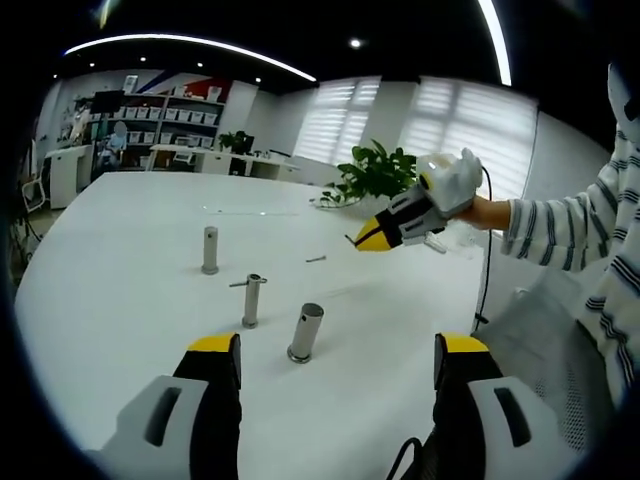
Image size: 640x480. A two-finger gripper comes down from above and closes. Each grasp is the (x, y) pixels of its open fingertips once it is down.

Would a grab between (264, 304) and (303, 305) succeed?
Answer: No

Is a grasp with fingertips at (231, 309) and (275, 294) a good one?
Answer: Yes

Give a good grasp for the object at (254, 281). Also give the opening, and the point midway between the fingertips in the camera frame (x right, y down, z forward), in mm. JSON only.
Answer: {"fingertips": [[237, 293], [267, 310]], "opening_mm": 38, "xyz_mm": [-85, 59, 200]}

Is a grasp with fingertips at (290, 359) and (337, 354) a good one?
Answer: No

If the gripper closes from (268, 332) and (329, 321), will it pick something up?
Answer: Yes

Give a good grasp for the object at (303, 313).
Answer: [[284, 325], [326, 340]]

